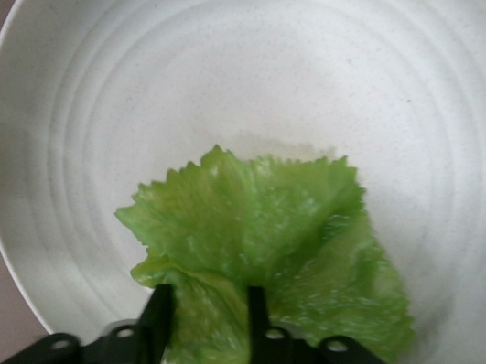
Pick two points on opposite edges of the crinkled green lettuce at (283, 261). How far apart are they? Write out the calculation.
Physical span ≈ 8.3 cm
Edges: (174, 305), (371, 227)
Span in the image = √((371 - 174)² + (305 - 227)²) = 212 px
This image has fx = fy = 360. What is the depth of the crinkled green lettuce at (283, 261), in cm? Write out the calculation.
Depth = focal length · physical span / span in the image = 360 · 8.3 / 212 = 14.1 cm
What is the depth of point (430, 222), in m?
0.138
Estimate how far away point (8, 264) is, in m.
0.153
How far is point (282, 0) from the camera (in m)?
0.126
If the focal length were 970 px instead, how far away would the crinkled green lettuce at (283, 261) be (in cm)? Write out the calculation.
Depth = focal length · physical span / span in the image = 970 · 8.3 / 212 = 38.0 cm
